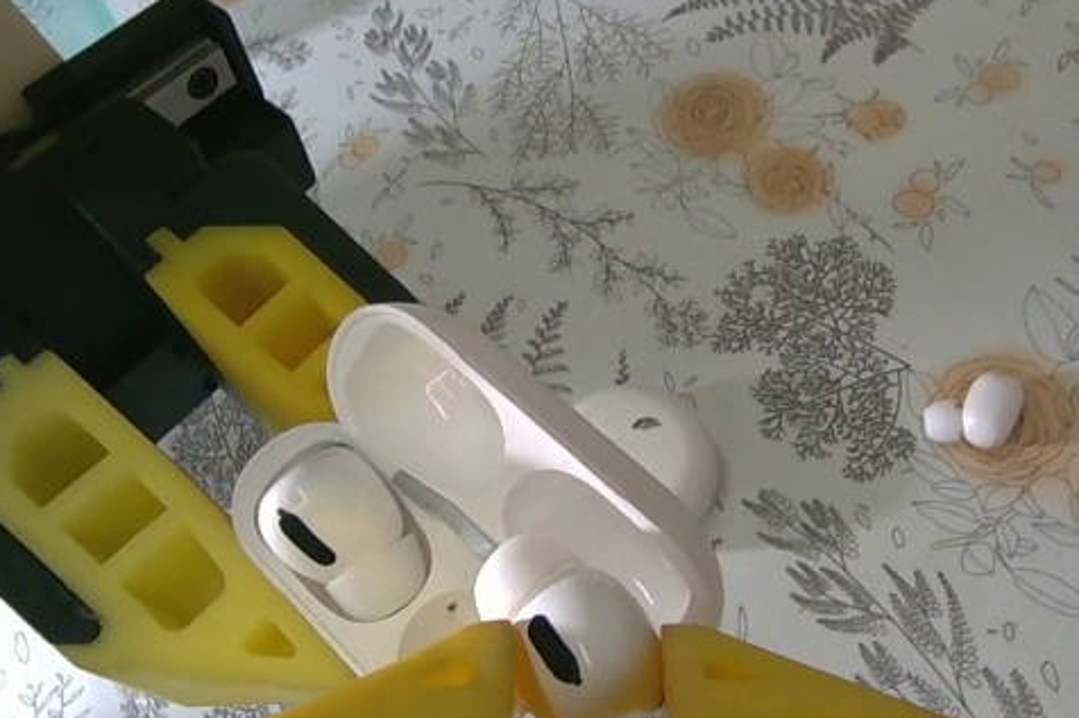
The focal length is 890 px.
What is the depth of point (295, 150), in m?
0.169
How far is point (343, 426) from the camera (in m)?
0.117
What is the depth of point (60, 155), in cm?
13.4
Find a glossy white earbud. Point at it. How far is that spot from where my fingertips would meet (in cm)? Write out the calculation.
Where the fingertips would meet: at (589, 671), depth ≈ 9.3 cm
Glossy white earbud: at (653, 426), depth ≈ 25.0 cm
Ahead = object depth − fingertip depth = 25.0 − 9.3 = 15.7 cm
Right of the fingertips ≈ 2.0 cm
Down from the fingertips ≈ -1.0 cm
Distance = √(ahead² + right² + down²) = √(15.7² + 2.0² + (-1.0)²) = 15.9 cm
